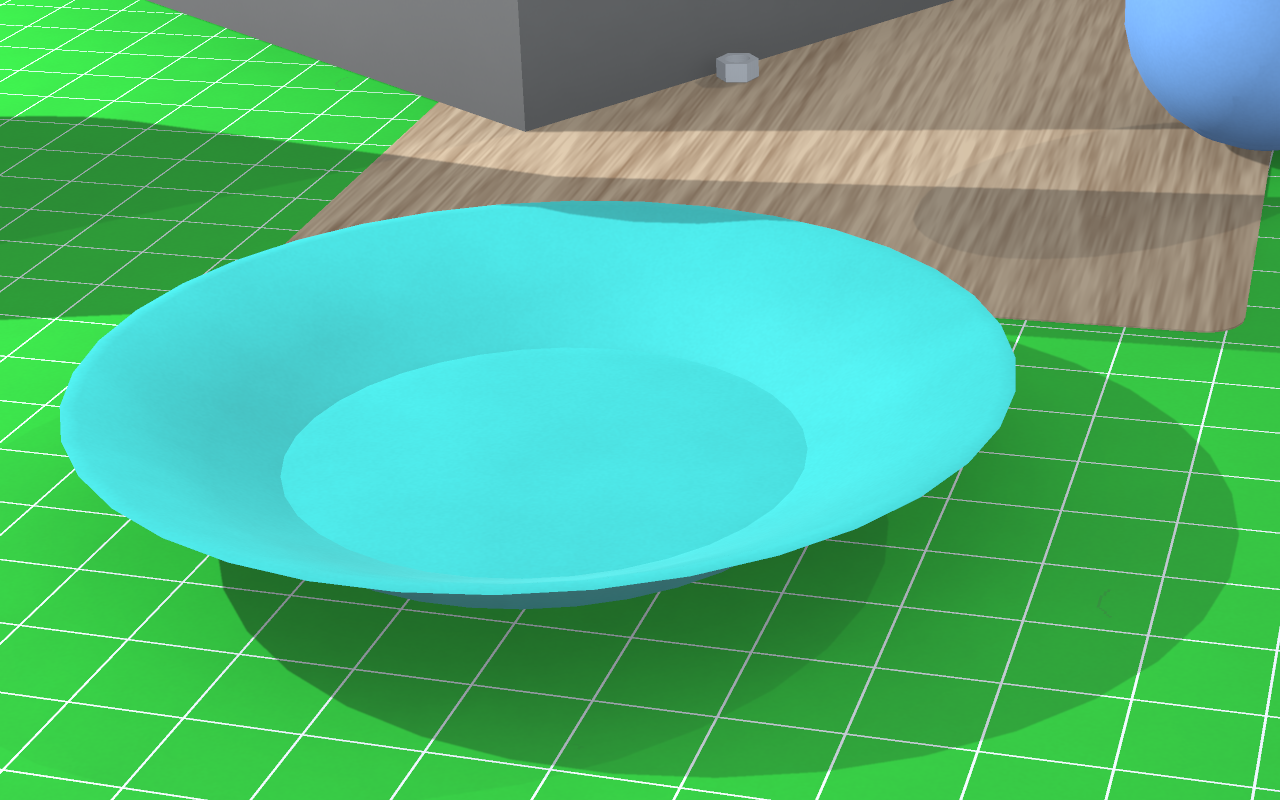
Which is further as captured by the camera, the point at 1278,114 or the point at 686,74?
the point at 686,74

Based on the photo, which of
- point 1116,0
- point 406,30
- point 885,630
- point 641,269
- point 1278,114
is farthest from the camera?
point 1116,0

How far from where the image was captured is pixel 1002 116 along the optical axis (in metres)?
0.632

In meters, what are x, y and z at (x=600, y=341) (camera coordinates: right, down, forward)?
(-0.008, -0.011, 0.503)

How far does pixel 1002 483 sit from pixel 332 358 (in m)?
0.131

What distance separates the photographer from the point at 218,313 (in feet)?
1.607

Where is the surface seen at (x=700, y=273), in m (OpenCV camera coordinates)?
(0.012, -0.025, 0.509)

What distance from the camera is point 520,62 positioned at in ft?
2.060

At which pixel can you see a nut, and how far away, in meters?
(737, 67), 0.663 meters

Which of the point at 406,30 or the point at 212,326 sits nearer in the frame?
the point at 212,326

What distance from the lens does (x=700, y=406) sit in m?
0.475

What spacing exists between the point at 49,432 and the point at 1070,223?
0.740ft

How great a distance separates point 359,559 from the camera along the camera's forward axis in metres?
0.421

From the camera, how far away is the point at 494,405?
0.479 metres

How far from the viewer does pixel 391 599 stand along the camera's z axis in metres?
0.421

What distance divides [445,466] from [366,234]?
3.09 inches

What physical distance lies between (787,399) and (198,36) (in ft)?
1.013

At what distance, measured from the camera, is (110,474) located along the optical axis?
0.422 meters
